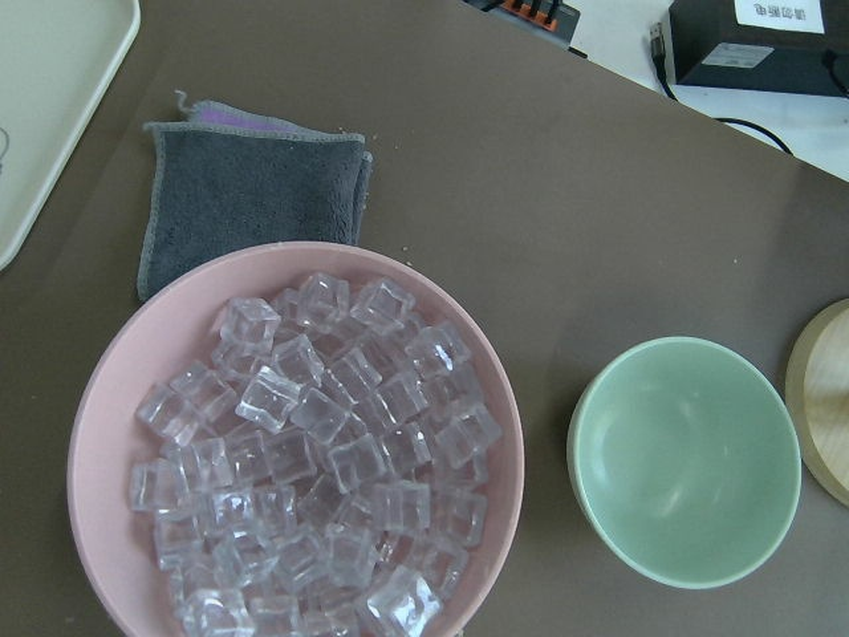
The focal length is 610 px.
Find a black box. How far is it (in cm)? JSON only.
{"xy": [756, 59], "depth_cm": 52.4}
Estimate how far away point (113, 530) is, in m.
0.273
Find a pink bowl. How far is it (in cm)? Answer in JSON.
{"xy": [169, 332], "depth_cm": 29.6}
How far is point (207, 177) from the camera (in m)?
0.377
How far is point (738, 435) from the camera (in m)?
0.369
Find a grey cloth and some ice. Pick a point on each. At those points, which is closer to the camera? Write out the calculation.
Grey cloth: pixel (234, 186), depth ≈ 37.9 cm
Ice: pixel (385, 304), depth ≈ 30.0 cm
Comparison: 30.0 < 37.9
Closer: ice
